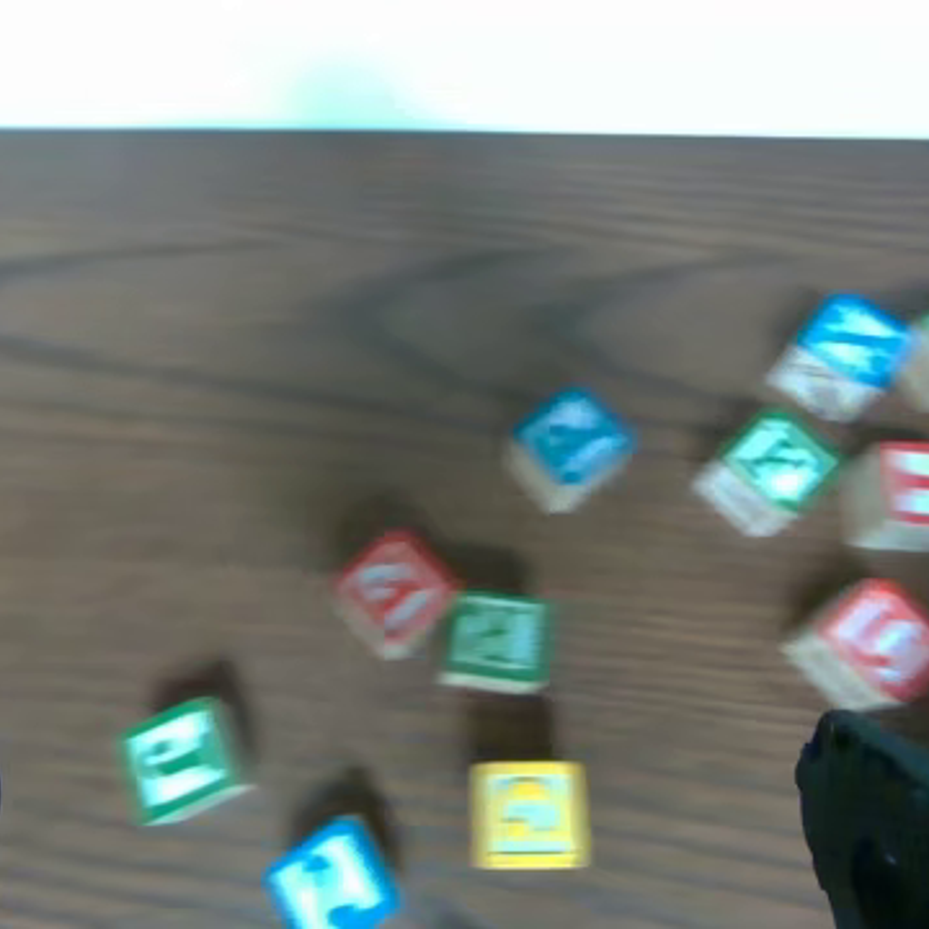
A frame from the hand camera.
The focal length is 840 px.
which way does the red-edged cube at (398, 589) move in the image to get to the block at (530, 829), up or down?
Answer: down
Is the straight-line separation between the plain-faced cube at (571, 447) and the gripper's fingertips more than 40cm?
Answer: no
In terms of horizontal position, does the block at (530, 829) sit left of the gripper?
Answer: no
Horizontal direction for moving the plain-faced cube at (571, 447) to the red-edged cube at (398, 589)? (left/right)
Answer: left
